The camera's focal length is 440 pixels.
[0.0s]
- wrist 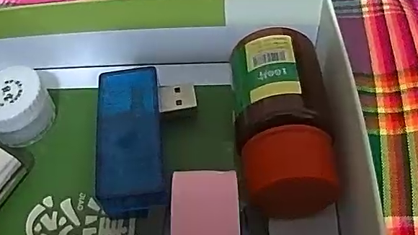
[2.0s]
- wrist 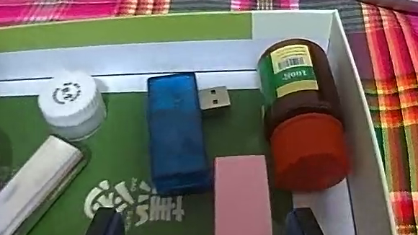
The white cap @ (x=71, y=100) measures 0.03 metres across.
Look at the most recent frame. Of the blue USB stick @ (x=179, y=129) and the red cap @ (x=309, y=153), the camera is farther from the blue USB stick.
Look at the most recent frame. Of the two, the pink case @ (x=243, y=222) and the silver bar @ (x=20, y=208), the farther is the silver bar.
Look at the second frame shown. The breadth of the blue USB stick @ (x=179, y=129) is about 0.02 metres.
